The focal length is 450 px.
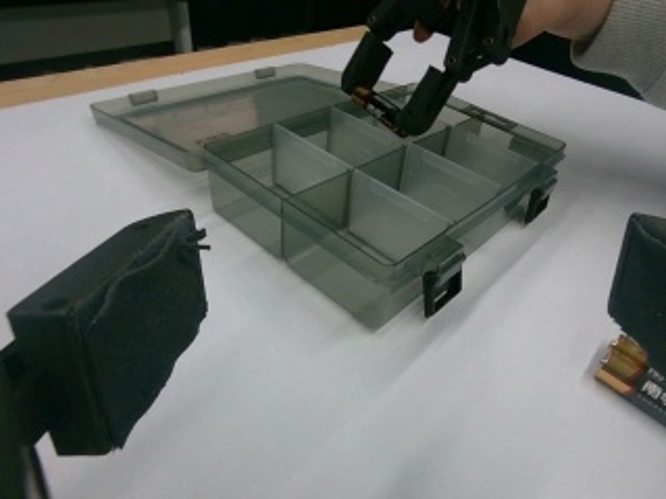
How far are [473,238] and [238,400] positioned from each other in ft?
0.49

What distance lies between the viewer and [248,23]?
2161mm

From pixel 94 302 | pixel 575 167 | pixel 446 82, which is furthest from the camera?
pixel 575 167

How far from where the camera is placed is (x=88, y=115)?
0.35 meters

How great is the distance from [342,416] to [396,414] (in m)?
0.02

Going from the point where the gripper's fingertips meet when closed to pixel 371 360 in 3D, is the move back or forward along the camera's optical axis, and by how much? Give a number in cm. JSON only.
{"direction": "forward", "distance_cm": 8.7}

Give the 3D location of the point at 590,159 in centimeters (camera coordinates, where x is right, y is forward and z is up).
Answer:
(23.2, 38.6, 8.2)

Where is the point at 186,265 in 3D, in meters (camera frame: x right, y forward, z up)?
(-0.027, 0.087, -0.003)

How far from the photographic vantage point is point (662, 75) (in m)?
0.29

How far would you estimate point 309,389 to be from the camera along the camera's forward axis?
0.18m

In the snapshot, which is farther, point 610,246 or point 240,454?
point 610,246

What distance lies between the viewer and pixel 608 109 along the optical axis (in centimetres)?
50.4

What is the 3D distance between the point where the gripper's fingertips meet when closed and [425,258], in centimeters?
8.7

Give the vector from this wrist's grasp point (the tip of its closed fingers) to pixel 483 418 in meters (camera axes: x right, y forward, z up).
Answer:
(0.041, 0.068, -0.067)

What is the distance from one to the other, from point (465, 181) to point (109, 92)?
0.30 m

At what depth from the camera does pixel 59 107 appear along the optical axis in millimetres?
357

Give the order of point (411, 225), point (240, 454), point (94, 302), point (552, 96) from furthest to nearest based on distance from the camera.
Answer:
1. point (552, 96)
2. point (411, 225)
3. point (240, 454)
4. point (94, 302)

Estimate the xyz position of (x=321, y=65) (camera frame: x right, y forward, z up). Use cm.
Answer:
(-1.2, 50.1, 20.3)

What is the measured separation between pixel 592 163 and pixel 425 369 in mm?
296

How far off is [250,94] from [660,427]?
1.216ft

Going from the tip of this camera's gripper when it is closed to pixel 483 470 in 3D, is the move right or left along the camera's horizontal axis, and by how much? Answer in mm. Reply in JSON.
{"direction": "right", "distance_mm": 35}

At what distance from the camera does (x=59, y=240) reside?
24.2 cm

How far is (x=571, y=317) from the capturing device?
0.747 ft

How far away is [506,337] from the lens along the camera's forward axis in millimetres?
213

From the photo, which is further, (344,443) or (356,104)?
(356,104)

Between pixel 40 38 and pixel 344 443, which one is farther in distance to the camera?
pixel 40 38

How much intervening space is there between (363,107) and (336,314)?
14.8cm
